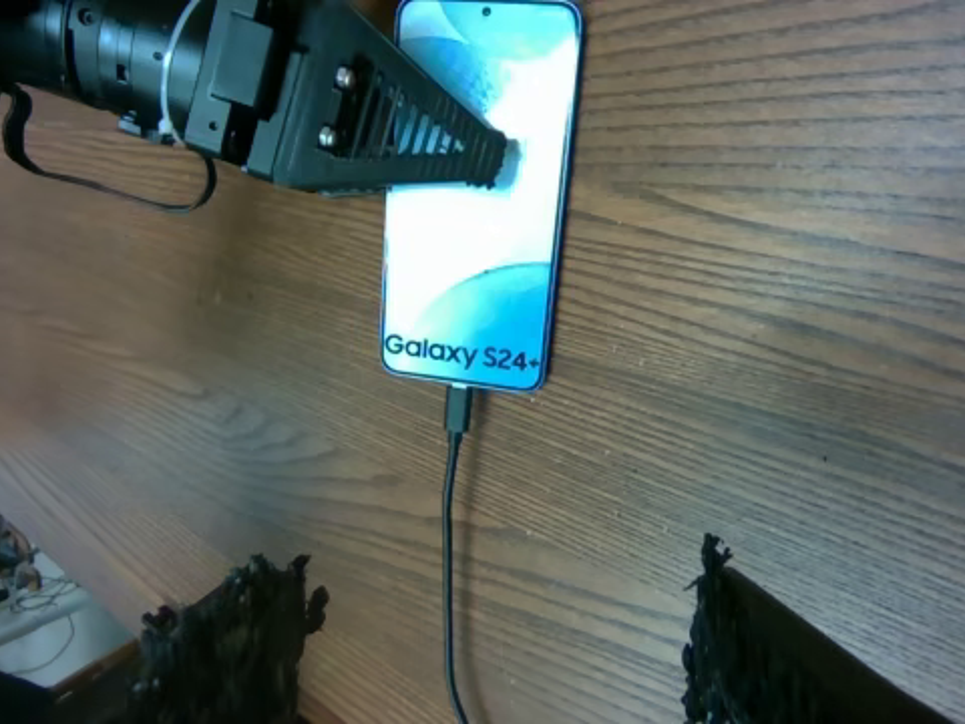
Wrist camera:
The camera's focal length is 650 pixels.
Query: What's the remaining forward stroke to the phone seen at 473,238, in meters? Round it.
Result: 0.21 m
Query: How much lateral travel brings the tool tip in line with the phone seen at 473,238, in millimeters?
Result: 15 mm left
